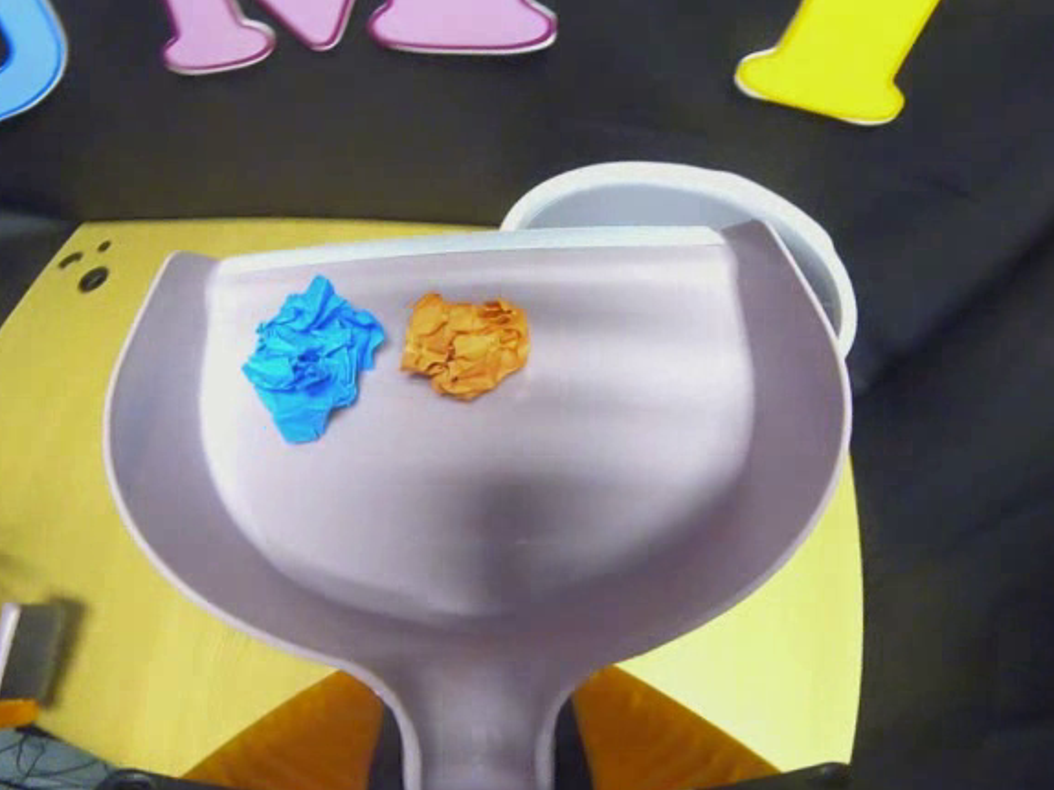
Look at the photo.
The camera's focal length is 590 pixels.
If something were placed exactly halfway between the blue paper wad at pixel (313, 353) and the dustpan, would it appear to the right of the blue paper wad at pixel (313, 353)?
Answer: yes
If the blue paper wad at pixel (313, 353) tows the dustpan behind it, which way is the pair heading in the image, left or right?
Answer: left
